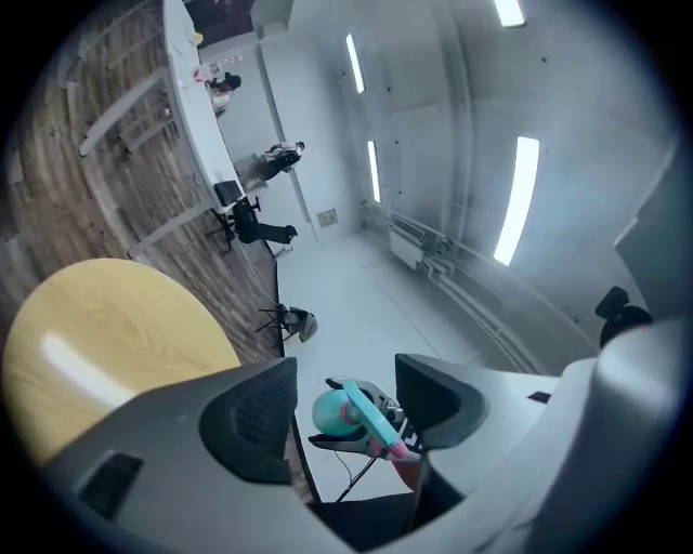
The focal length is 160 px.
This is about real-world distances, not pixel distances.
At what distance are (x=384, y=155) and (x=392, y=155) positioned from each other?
23.9 cm

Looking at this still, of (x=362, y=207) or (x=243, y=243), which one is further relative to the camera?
(x=362, y=207)

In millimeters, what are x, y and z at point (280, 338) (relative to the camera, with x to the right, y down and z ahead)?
(-1284, 1229, 2923)

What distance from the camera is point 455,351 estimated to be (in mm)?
2136

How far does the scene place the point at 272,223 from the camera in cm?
438.1

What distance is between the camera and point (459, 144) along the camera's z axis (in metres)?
1.802

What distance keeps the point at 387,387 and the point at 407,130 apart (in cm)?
461.9

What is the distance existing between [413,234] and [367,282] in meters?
1.418

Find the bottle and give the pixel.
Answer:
(350, 413)

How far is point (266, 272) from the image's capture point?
12.850ft

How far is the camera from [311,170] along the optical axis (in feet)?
13.022

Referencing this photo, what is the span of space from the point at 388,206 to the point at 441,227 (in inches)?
69.21

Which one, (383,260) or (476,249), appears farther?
(383,260)

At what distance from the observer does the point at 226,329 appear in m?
1.552

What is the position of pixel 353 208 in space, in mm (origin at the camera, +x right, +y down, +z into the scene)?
(199, -2165, 5082)

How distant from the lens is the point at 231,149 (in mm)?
2856

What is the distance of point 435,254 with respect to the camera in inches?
115.24

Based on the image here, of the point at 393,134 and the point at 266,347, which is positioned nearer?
the point at 266,347
